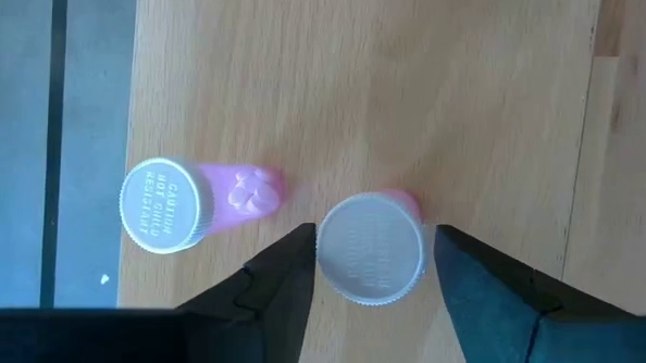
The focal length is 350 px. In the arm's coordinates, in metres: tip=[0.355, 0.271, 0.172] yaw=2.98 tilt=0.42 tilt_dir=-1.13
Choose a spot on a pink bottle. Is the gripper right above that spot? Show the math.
Pink bottle: at (370, 249)
Spot straight below the gripper: (382, 241)
Error right in the image ≈ 0.000 m
Error up in the image ≈ 0.001 m
Image right, in the arm's axes = (cos(yaw), sin(yaw)) = (cos(2.98), sin(2.98)) = (-0.987, 0.161)
Image up, in the arm's axes = (-sin(yaw), cos(yaw)) = (-0.161, -0.987)
Move = error right × image right + error up × image up = 0.000 × (-0.987, 0.161) + 0.001 × (-0.161, -0.987) = (0.000, -0.001) m
Target = tip + move = (0.355, 0.271) + (0.000, -0.001) = (0.355, 0.270) m
Length of the move = √(0.000² + (-0.001)²) = 0.001 m
Lined up (within 0.02 m)? 0.001 < 0.02, so yes
